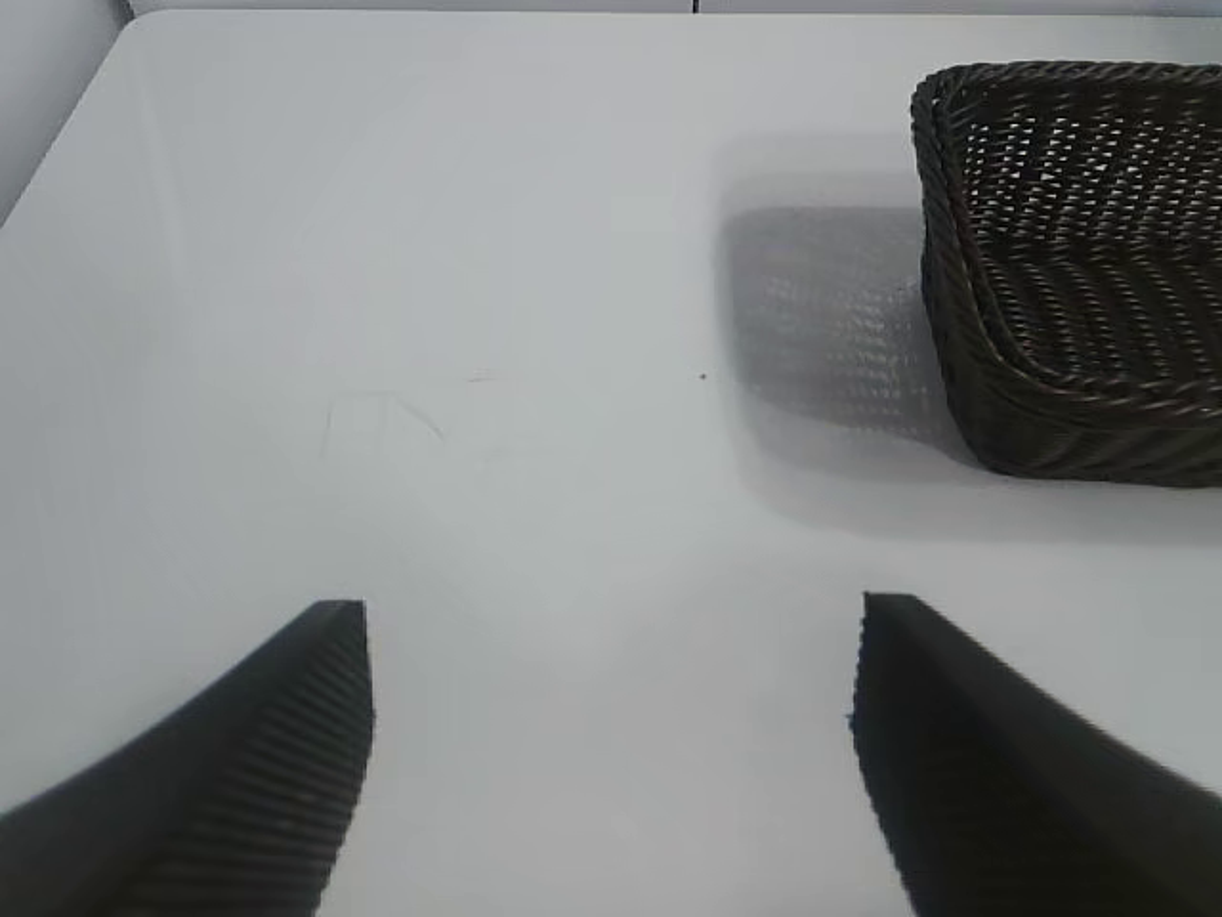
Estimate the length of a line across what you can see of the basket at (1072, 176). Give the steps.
True span ≈ 19.4 cm
Edge pixels: (1067, 63), (1067, 476)
Span in pixels = 476 - 63 = 413 px
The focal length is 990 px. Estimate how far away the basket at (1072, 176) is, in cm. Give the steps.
Depth = focal length · true span / span in pixels = 990 · 19.4 / 413 = 46.5 cm
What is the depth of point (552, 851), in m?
0.328
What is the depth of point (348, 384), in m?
0.457
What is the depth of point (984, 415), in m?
0.406
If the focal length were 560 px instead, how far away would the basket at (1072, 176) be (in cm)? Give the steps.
Depth = focal length · true span / span in pixels = 560 · 19.4 / 413 = 26.3 cm
